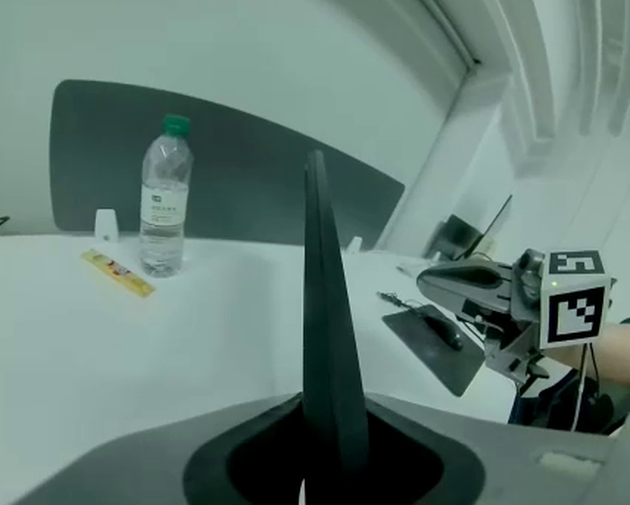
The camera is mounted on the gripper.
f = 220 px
From the camera, how far is the surface at [433, 279]?
about 22.3 centimeters
Need the farther of the surface at [485, 175] and the keyboard seen at [320, 330] from the camera.
the surface at [485, 175]
Find the depth of the surface at [280, 133].
about 39.6 centimeters
Straight-line distance, the keyboard seen at [320, 330] to the surface at [381, 143]?
about 95.7 centimeters
Camera distance of the surface at [381, 143]?
about 87.1 centimeters
